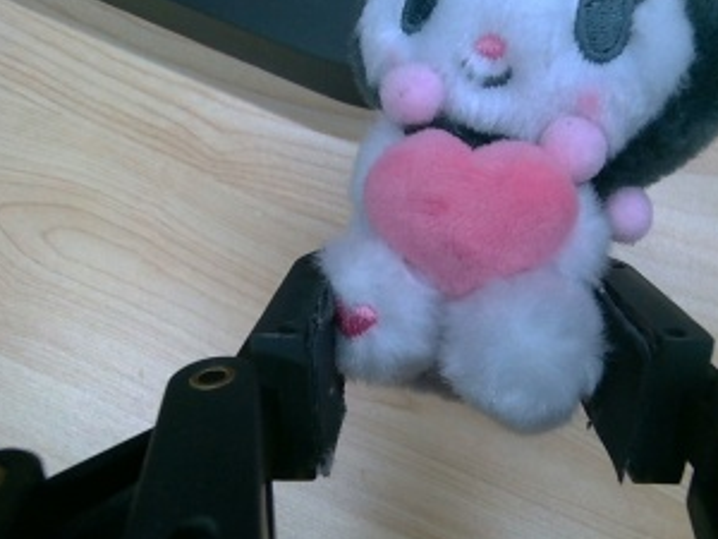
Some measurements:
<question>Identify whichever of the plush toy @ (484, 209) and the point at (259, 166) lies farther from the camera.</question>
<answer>the point at (259, 166)</answer>
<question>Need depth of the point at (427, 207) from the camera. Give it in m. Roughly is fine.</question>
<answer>approx. 0.07 m</answer>
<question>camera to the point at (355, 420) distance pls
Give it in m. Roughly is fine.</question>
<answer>approx. 0.19 m</answer>
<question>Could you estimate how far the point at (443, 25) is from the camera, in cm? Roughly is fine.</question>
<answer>approx. 7 cm</answer>
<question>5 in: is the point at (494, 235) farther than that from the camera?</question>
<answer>no</answer>
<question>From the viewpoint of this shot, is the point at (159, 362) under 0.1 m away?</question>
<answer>no</answer>
